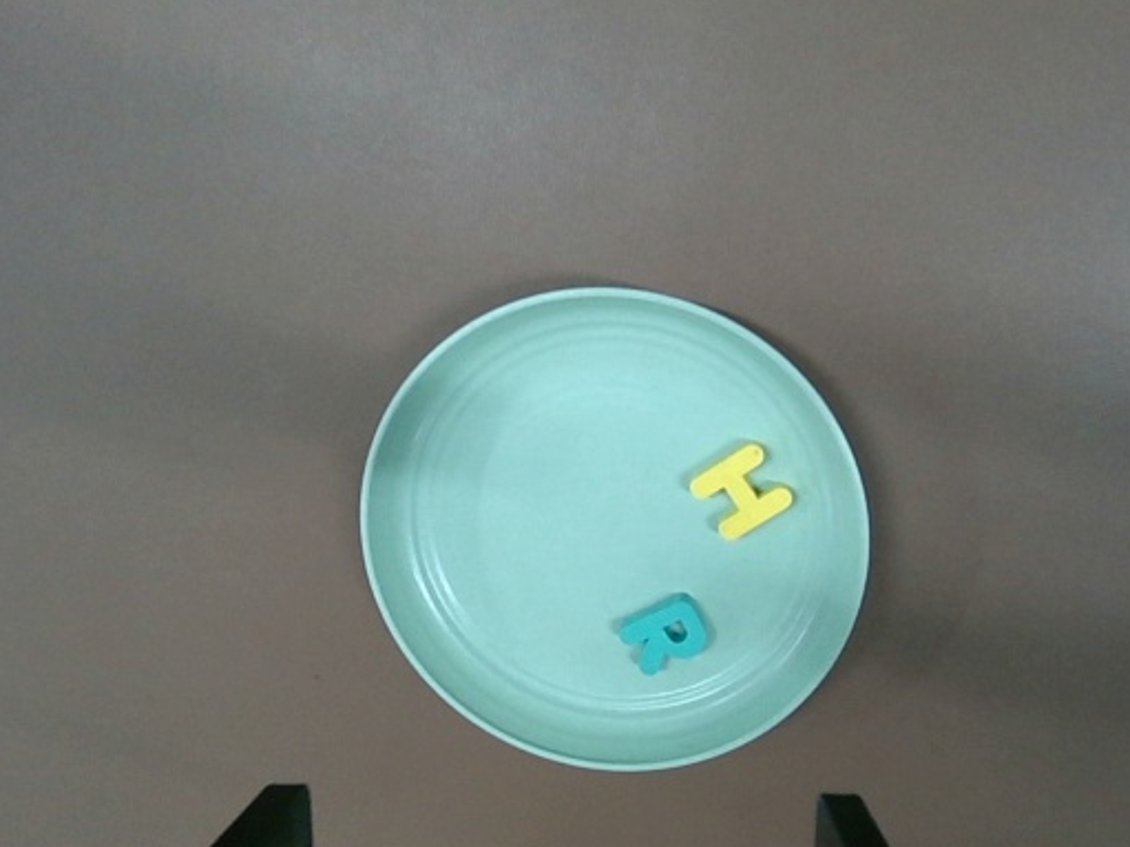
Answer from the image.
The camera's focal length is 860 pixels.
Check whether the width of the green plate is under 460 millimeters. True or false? true
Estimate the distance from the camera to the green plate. 357 millimeters
